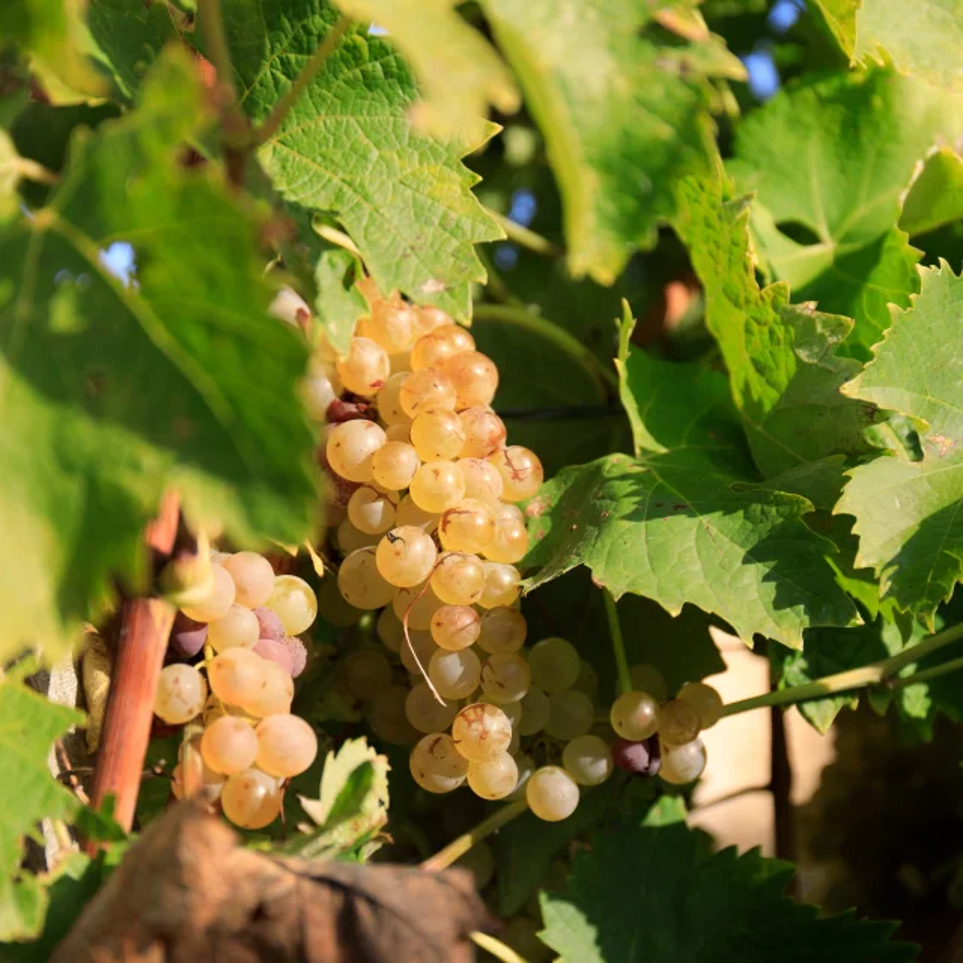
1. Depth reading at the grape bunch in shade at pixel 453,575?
Approximately 440 mm
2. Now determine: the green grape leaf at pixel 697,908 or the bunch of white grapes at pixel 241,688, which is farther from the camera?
The green grape leaf
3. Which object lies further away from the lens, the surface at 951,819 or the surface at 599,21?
The surface at 951,819
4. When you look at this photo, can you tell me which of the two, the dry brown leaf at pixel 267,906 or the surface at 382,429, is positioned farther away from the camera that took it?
The surface at 382,429
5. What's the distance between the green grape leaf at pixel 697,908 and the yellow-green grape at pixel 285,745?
Approximately 152 mm
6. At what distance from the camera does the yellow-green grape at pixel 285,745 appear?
Approximately 419 mm
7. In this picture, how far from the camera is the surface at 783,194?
Approximately 573 mm
